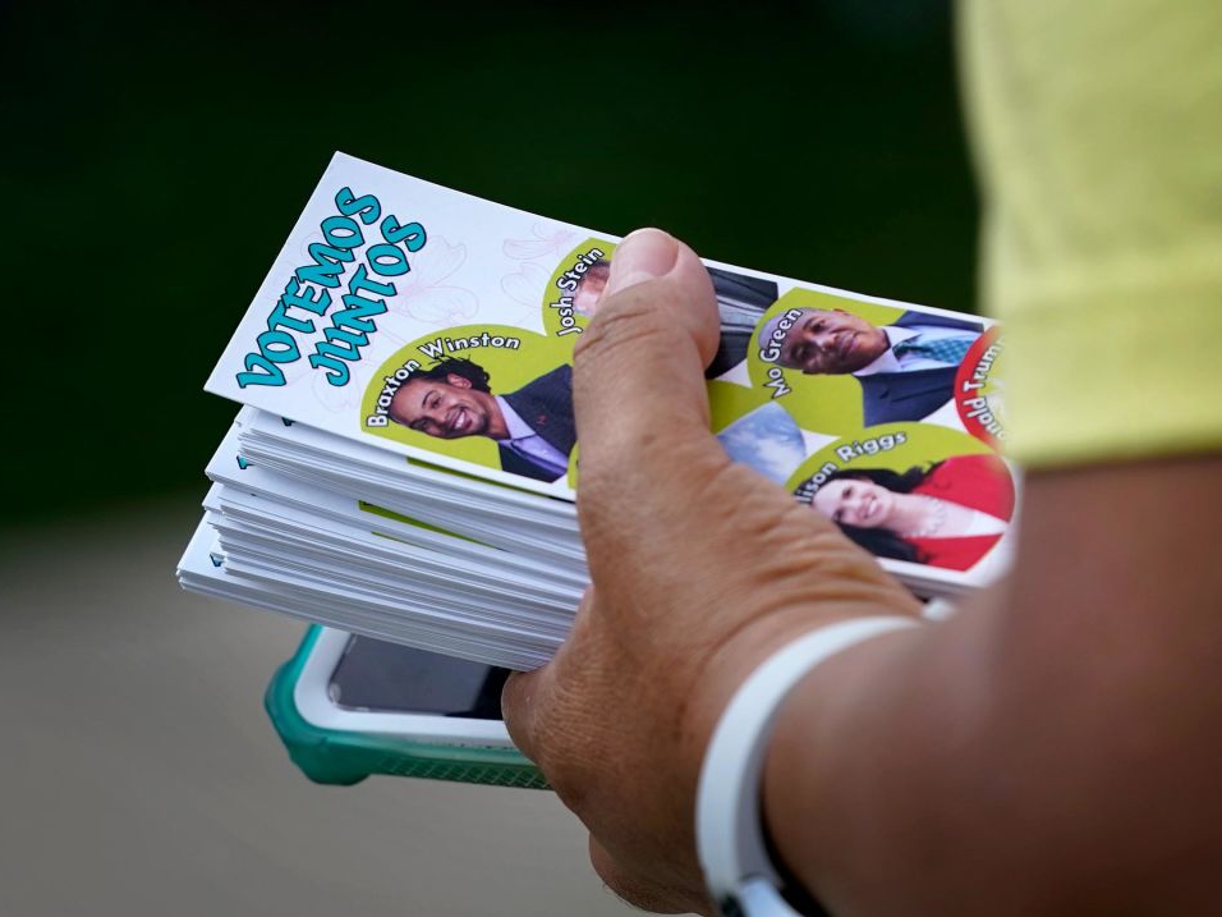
- what is distance between the smartwatch located at (x=766, y=892) and the stack of flyer located at (x=486, y=430)
In centimetres, please. A rough figure will do. Just the number.
= 16
- Judging by the image, how wide do you think the stack of flyer located at (x=486, y=430) is? In centimetres, please. A rough figure will do. Just the number.
= 10
- Can you see whether the stack of flyer located at (x=486, y=430) or the smartwatch located at (x=766, y=892) is farther from the camera?
= stack of flyer
